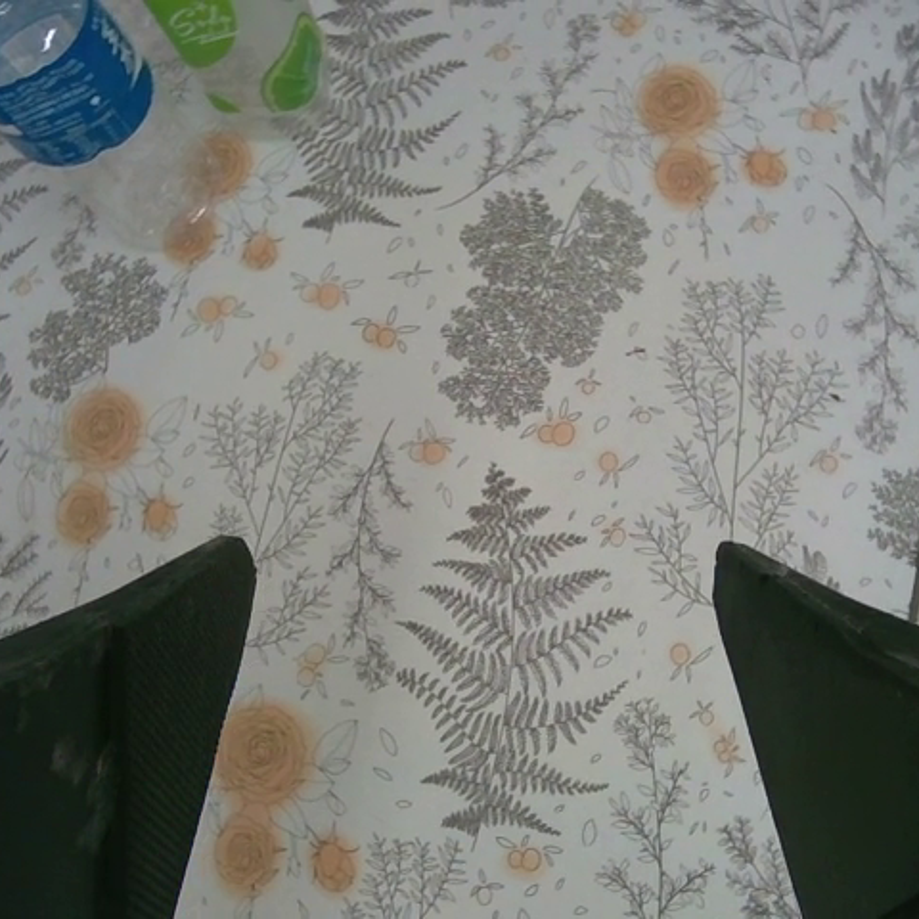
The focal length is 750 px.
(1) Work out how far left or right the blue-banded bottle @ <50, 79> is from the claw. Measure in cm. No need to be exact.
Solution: I'd say 16 cm to the left.
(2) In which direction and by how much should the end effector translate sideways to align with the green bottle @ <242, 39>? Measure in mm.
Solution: Around 109 mm to the left.
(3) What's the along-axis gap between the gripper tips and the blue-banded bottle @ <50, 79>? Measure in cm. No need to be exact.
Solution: About 20 cm, forward only.
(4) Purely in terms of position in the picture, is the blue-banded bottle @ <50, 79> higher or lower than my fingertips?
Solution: In the picture, the blue-banded bottle @ <50, 79> appears higher than the fingertips.
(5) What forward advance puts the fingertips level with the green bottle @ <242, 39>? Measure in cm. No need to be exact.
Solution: Close to 28 cm.
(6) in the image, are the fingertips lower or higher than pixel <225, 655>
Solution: The fingertips are higher in the image.
